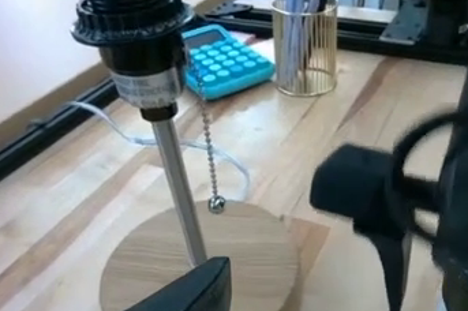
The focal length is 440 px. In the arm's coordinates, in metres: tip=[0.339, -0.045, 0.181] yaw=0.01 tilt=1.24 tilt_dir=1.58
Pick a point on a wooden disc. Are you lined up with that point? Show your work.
Wooden disc: at (262, 274)
Where the gripper would land if lowered straight down: below the picture
Gap right in the picture ≈ -0.035 m
Gap up in the picture ≈ 0.130 m
Picture right, in the arm's axes = (cos(yaw), sin(yaw)) = (cos(0.01), sin(0.01)) = (1.000, 0.010)
Picture up, in the arm's axes = (-sin(yaw), cos(yaw)) = (-0.010, 1.000)
Move = gap right · picture right + gap up · picture up = -0.035 · (1.000, 0.010) + 0.130 · (-0.010, 1.000) = (-0.036, 0.130) m
Goal = tip + move = (0.339, -0.045) + (-0.036, 0.130) = (0.303, 0.085) m
Length of the move = √((-0.036)² + 0.130²) = 0.135 m
Lined up (within 0.02 m)? 0.135 ≥ 0.02, so no
